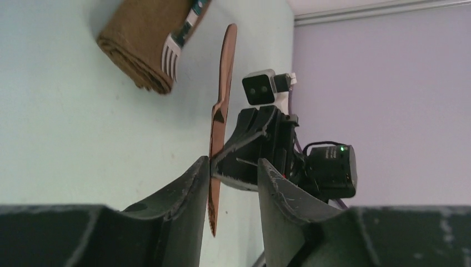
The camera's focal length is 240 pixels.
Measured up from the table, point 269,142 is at 120 mm.
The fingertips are 143 mm off the table.
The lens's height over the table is 211 mm.
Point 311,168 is 159 mm above the table.
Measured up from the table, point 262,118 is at 110 mm.
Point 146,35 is 18 mm above the table.
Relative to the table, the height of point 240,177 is 108 mm.
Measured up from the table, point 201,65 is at 0 mm.
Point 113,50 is 15 mm above the table.
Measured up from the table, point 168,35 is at 15 mm.
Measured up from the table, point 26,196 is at 0 mm.
